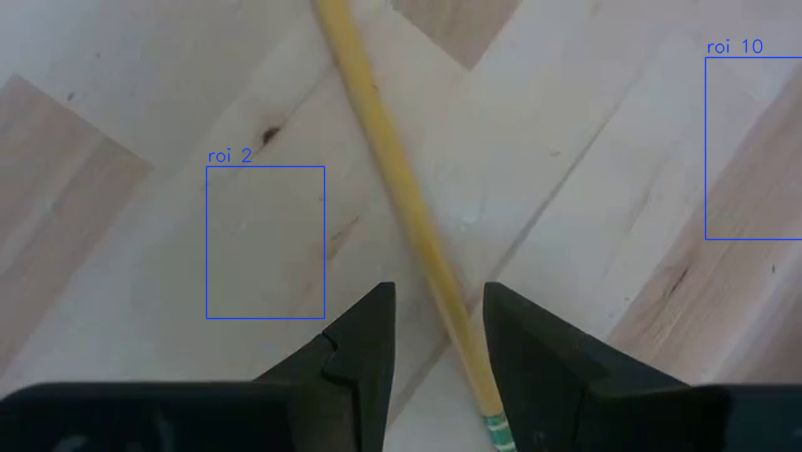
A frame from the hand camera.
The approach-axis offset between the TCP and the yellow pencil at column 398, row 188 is 1.8 centimetres.
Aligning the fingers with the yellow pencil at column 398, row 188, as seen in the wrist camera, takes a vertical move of 2.5 centimetres up.
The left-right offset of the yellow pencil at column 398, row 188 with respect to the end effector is 1.1 centimetres to the left.
